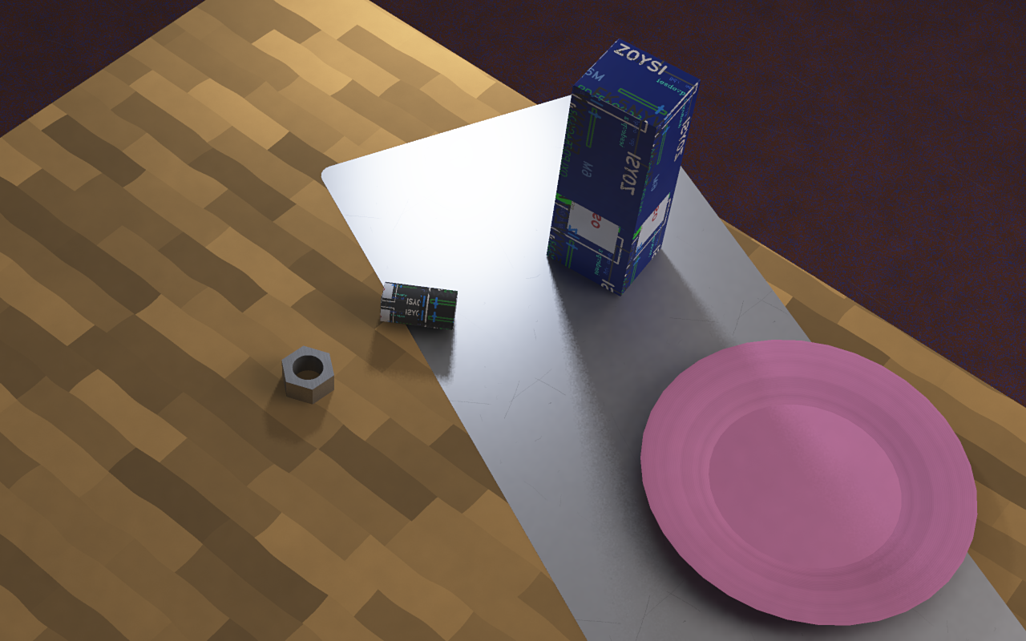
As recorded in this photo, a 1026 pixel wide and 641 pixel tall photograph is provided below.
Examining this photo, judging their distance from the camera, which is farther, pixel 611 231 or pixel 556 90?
pixel 556 90

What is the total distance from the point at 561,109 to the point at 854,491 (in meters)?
0.471

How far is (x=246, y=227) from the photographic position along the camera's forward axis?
4.846 ft

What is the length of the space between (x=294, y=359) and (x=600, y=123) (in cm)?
30.7

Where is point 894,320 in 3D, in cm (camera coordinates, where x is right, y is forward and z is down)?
(58.6, 263.1, 0.1)

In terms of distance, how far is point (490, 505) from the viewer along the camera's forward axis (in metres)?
1.323

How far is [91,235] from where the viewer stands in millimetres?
1457

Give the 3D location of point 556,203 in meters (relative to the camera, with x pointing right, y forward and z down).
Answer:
(0.037, 1.431, -0.098)

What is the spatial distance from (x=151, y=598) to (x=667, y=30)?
196.7 cm

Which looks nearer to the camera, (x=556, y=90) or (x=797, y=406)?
(x=797, y=406)

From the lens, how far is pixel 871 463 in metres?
1.374

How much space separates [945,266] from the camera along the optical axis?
106.74 inches

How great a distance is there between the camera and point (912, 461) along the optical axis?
4.504 feet

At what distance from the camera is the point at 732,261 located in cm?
150.1

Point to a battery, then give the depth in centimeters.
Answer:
(418, 305), 140.1 centimeters

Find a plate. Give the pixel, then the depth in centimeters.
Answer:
[809, 482], 135.7 centimeters

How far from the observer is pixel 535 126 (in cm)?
158.3

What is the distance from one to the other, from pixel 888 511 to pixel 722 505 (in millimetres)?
132
